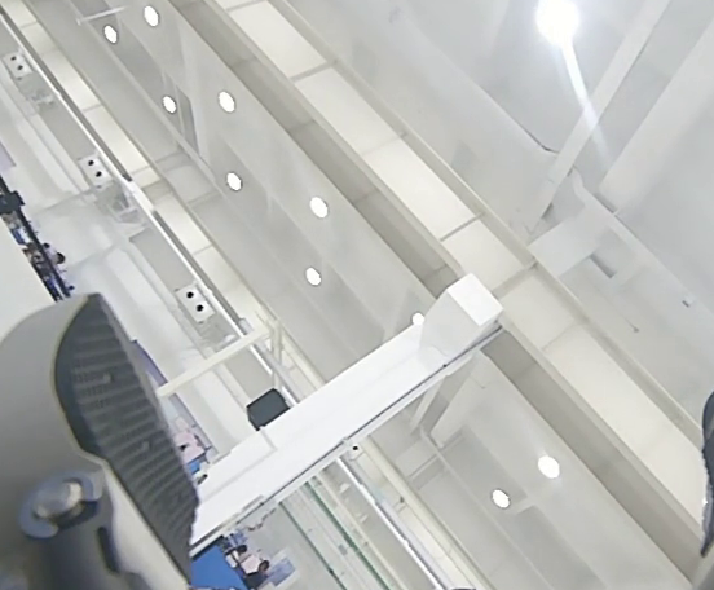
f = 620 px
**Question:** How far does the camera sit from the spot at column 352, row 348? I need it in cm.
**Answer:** 764.0 centimeters

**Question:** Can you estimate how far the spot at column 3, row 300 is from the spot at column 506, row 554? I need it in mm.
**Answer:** 5935 millimeters

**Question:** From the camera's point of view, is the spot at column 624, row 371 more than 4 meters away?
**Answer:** yes

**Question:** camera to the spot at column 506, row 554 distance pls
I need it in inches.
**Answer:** 276.3 inches

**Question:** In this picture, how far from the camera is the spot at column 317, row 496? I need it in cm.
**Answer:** 783.6 centimeters

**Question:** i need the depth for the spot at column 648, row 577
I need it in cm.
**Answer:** 584.3 centimeters

